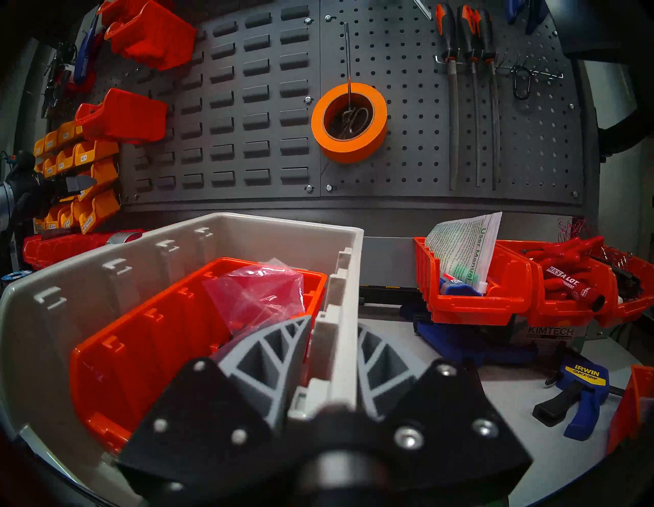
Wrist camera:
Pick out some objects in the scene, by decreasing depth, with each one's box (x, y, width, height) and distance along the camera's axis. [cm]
small yellow bin: [74, 140, 45, 26]; 44.9 cm
gray pegboard: [86, 0, 234, 204]; 44.6 cm
red plastic bin: [75, 88, 93, 56]; 37.3 cm
gray pegboard: [321, 0, 263, 204]; 36.3 cm
orange tape roll: [311, 82, 76, 82]; 34.8 cm
red plastic bin: [105, 0, 92, 71]; 33.6 cm
red-handled tool: [474, 8, 26, 182]; 31.2 cm
red-handled tool: [436, 3, 23, 188]; 31.2 cm
folded paper manual: [425, 212, 77, 82]; 29.9 cm
blue glue tube: [440, 273, 42, 23]; 25.2 cm
red plastic bin: [414, 237, 118, 88]; 24.4 cm

